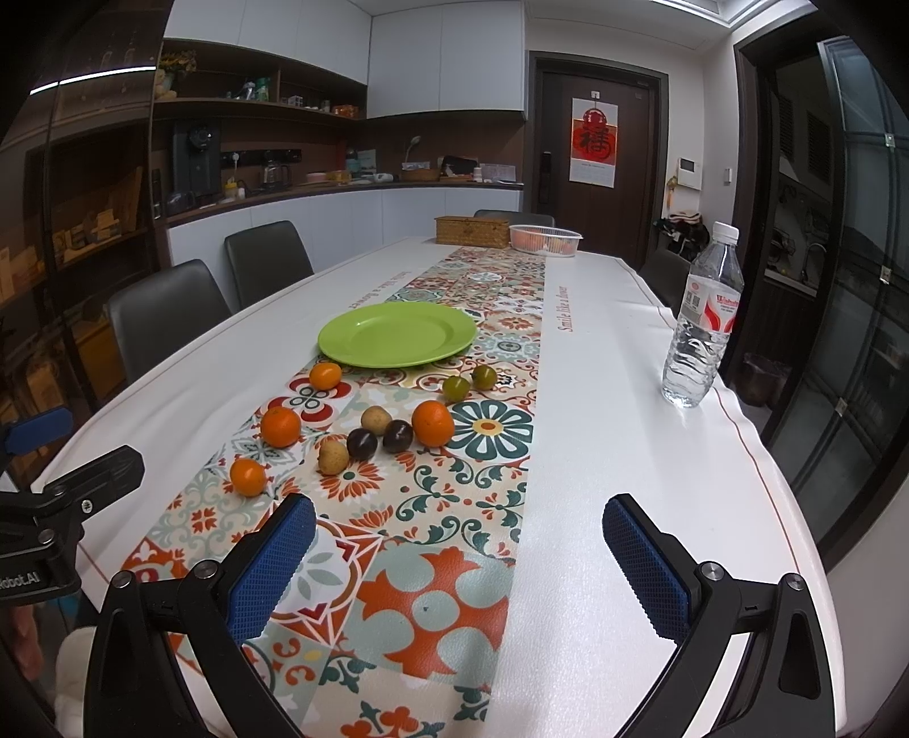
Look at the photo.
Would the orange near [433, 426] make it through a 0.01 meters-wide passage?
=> no
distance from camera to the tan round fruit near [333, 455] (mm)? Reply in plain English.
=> The range from the camera to the tan round fruit near [333, 455] is 265 millimeters.
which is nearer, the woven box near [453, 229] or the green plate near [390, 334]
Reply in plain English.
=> Between the woven box near [453, 229] and the green plate near [390, 334], the one closer to the camera is the green plate.
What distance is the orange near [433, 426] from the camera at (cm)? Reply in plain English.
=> The z-distance from the camera to the orange near [433, 426] is 28.9 centimeters.
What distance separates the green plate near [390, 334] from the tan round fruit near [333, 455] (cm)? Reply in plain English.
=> The actual distance between the green plate near [390, 334] and the tan round fruit near [333, 455] is close to 26.8 centimeters.
